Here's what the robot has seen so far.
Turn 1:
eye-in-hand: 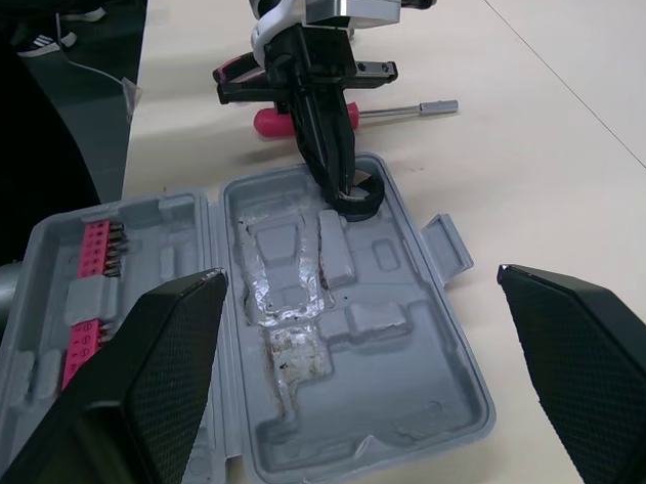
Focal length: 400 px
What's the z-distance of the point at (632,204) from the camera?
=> about 28.9 centimeters
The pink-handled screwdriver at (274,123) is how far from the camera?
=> about 33.3 centimeters
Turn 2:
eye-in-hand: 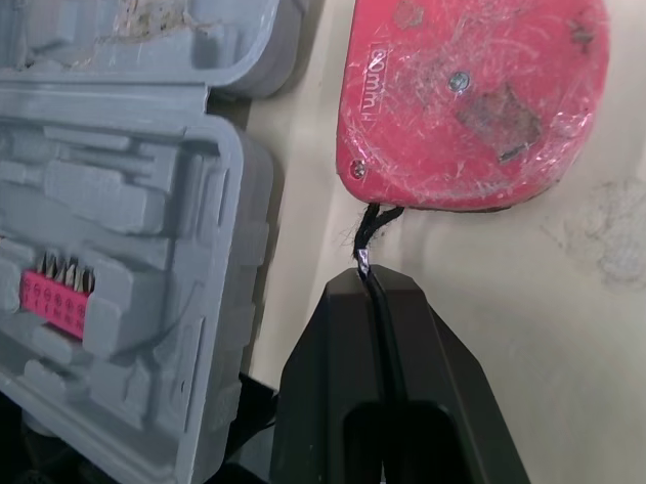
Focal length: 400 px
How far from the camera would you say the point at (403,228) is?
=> about 10.7 centimeters
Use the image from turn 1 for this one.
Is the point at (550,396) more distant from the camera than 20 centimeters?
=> no
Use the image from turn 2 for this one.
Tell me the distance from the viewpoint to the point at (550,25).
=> about 7.8 centimeters
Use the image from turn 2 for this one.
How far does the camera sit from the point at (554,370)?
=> about 9.0 centimeters
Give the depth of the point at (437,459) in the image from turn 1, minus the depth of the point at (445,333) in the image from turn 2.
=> 11.7 centimeters
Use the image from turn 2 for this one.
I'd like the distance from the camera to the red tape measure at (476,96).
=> about 8.5 centimeters
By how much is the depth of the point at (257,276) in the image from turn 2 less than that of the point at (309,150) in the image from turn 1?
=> 12.8 centimeters
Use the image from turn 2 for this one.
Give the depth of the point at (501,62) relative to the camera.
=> about 8.3 centimeters
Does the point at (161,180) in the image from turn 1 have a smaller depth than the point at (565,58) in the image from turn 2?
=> no
